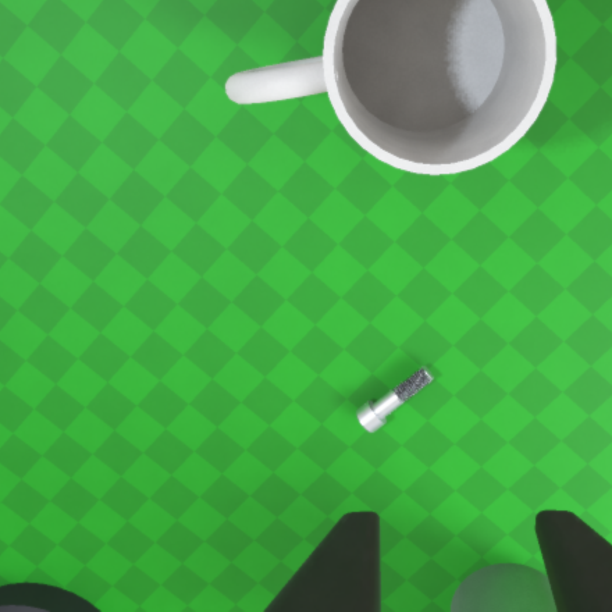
Query: The spot at (555, 159) sits on which side of the fingers, left or right?
Result: Easy: right.
Query: Determine whether the gripper is lined up with the bolt to a tolerance of 0.05 m. True or false?
Result: false
Query: How far do you have to raise or lower the gripper, in its own frame, to point straight at the mug at (427, 57)? Roughly is fine.
Result: I'd say 0.04 m up.
Query: Robot self-check: advance 0.4 m in gripper direction; still short of the bolt? True or false?
Result: false
Query: Going 0.33 m along the direction the fingers point: short of the mug at (427, 57) still? True or false?
Result: false
Query: How far ahead of the fingertips, along the approach axis, is the spot at (555, 159)? Roughly is fine.
Result: Estimated 0.25 m.
